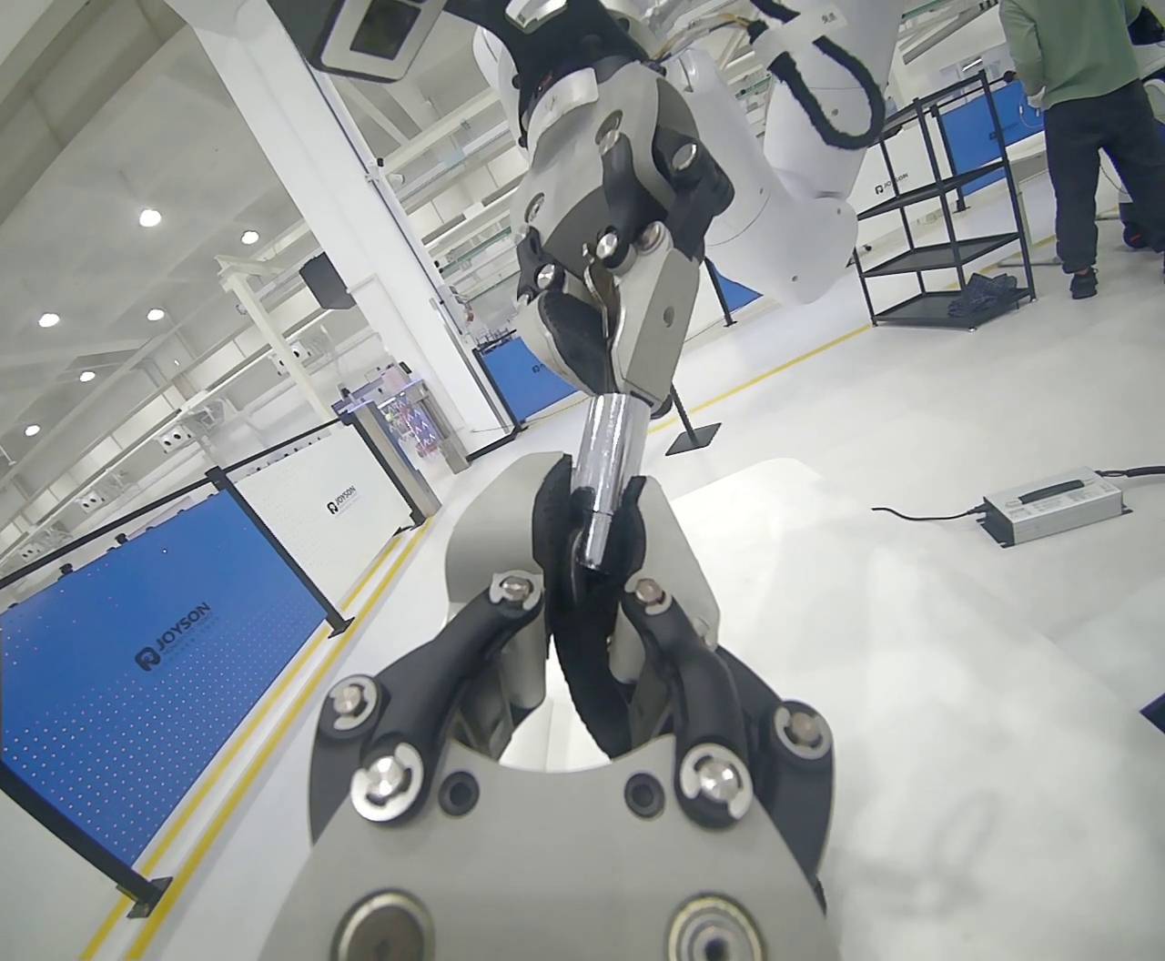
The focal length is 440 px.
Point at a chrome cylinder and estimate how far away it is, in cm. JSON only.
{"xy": [608, 461], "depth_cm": 12.2}
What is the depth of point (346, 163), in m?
3.88
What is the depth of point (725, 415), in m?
2.71
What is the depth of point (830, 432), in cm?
192.6
